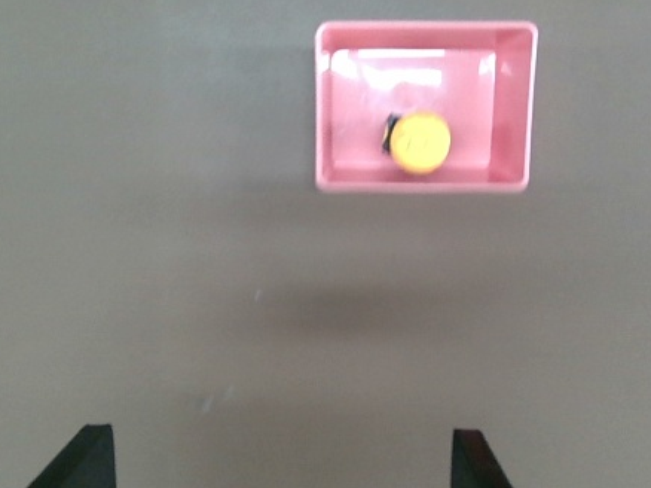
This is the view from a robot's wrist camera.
When point (x=213, y=26) and point (x=33, y=433) are compared by camera distance, the farther is point (x=33, y=433).
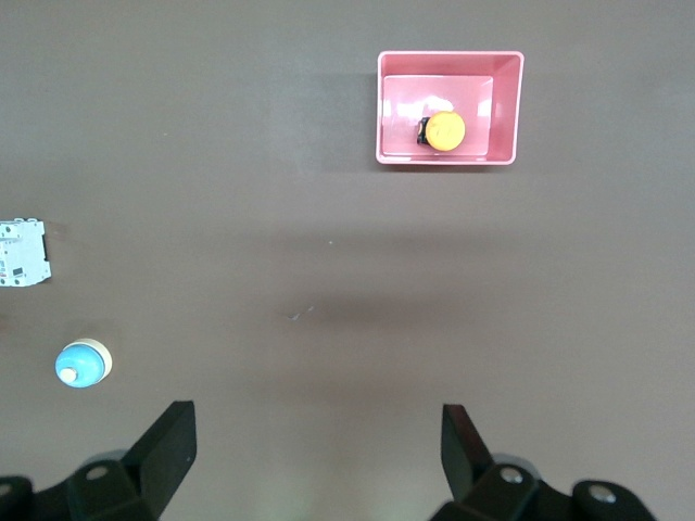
When point (x=109, y=473) and point (x=141, y=80) are compared by camera distance, the farther is point (x=141, y=80).
